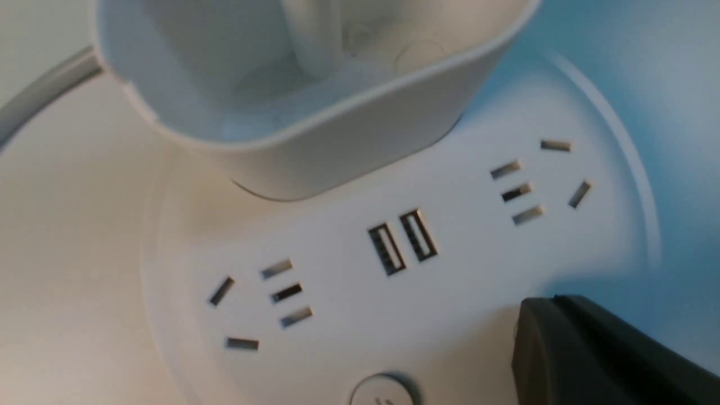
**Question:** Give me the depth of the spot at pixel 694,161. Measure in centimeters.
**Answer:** 15.3 cm.

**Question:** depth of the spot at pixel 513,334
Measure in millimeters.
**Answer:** 126 mm.

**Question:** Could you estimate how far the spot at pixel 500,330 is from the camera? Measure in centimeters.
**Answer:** 12.6 cm.

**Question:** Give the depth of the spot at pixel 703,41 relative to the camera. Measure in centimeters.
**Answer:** 15.4 cm.

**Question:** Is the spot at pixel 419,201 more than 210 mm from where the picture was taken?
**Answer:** Nope.

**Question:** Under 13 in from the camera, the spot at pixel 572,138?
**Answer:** Yep.

